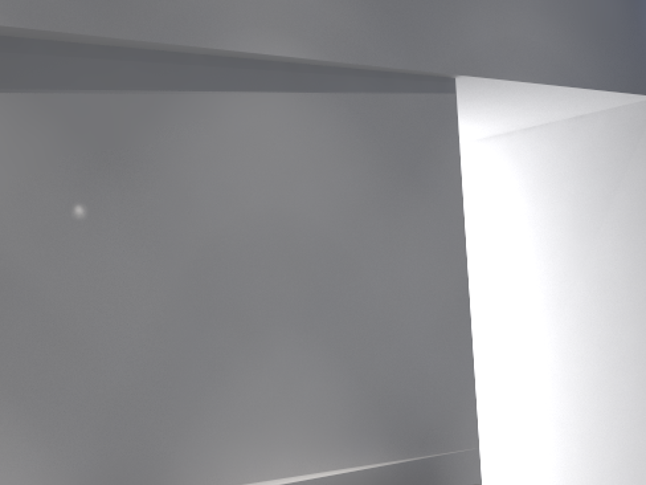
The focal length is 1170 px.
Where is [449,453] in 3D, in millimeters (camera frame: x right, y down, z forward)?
(365, 610, 3379)

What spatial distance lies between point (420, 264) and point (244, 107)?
714 mm

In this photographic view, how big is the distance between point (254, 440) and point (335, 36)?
1.11m

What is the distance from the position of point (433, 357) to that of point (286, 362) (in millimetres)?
523

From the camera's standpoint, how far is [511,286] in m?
4.68

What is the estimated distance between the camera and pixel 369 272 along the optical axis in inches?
129

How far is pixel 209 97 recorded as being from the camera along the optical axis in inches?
119

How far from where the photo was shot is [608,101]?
4155 millimetres

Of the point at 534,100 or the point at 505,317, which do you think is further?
the point at 505,317

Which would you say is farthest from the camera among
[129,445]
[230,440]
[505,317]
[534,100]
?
[505,317]

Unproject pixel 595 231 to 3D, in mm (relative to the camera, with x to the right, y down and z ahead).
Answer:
(991, -38, 4353)

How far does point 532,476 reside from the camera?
4592 mm

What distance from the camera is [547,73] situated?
3.77 metres

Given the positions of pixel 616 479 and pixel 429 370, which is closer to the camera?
pixel 429 370

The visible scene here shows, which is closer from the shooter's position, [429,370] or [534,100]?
[429,370]

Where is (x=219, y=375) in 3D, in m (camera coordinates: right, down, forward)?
(-0.26, 0.34, 2.95)

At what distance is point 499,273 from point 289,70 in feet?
6.04

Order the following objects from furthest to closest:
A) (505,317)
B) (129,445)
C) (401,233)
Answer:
(505,317) → (401,233) → (129,445)

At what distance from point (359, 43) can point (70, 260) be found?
1.06 metres

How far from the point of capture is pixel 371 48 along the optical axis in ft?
10.8

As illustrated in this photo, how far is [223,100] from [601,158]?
1809mm

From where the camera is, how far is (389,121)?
3.38 metres

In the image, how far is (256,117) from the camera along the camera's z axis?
3.10 meters
